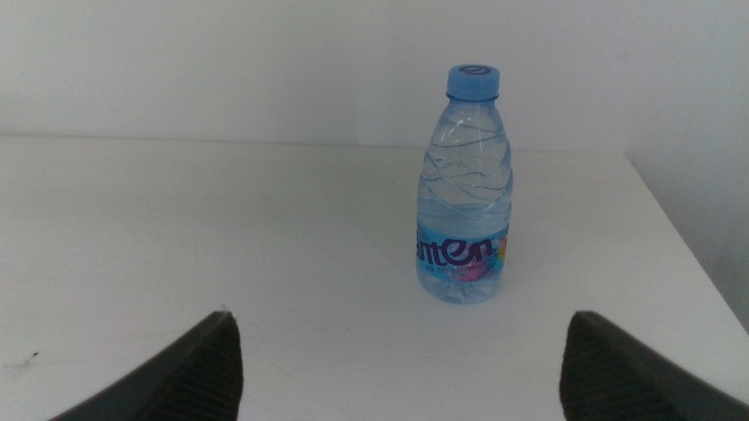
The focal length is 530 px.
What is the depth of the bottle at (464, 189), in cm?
36.7
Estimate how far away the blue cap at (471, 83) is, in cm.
30.6
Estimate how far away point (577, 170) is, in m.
0.584
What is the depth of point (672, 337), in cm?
35.4
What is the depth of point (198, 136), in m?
0.655
